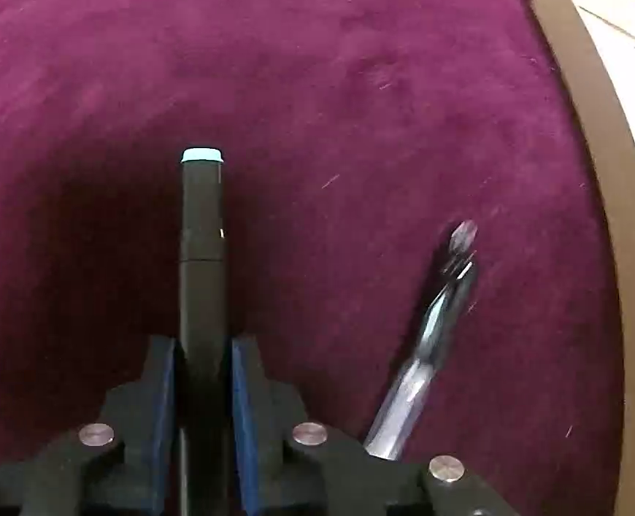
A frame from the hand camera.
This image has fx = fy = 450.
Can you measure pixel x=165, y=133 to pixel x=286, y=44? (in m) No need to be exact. 0.06 meters or so.
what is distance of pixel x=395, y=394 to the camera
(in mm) I'd say 133 millimeters.
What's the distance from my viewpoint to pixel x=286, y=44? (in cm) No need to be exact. Approximately 17 centimeters.
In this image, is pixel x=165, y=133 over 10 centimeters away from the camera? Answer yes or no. yes
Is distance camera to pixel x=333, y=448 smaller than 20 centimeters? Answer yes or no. yes
